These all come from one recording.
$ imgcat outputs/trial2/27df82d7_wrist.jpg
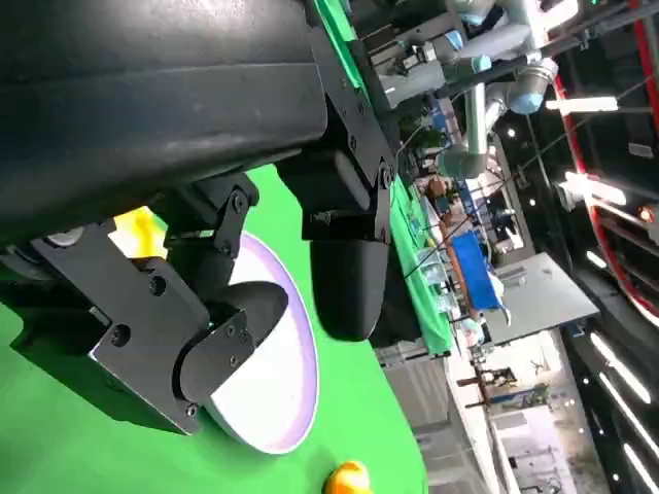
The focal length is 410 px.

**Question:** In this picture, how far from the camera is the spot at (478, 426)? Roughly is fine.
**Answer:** 1.5 m

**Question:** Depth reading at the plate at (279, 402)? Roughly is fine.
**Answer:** 0.4 m

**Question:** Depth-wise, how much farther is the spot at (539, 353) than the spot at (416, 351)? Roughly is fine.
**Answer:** 3.5 m

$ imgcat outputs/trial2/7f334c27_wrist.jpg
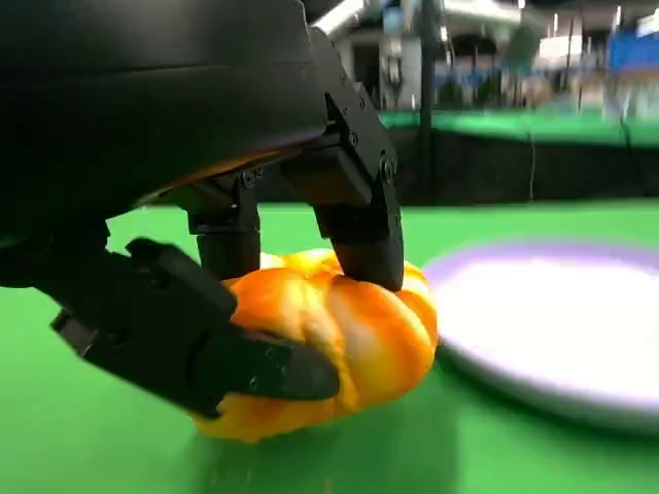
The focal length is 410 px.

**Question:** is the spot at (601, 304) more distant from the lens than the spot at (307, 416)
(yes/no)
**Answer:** Yes

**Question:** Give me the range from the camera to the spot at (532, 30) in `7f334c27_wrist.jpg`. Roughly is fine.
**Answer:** 1.4 m

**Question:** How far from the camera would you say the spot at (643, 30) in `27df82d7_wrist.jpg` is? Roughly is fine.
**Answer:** 3.7 m

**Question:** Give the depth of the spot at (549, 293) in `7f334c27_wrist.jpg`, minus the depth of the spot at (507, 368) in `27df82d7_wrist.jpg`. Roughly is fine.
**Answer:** -4.5 m

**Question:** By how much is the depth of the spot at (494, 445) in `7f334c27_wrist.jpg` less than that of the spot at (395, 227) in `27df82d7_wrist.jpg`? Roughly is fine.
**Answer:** 0.9 m

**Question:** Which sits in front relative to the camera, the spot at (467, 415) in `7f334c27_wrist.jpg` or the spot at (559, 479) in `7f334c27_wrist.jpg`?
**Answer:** The spot at (559, 479) in `7f334c27_wrist.jpg`

